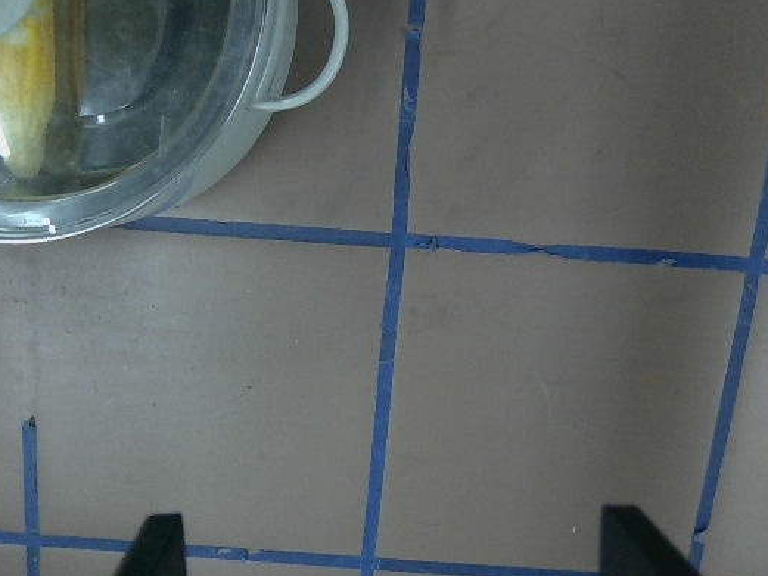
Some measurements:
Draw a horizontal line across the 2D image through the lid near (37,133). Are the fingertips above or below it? In the 2D image, the fingertips are below the lid near (37,133).
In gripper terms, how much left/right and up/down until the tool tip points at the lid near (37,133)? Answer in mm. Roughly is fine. 164 mm left and 109 mm up to line up with the lid near (37,133).
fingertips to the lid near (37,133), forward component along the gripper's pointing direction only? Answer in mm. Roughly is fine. About 198 mm.
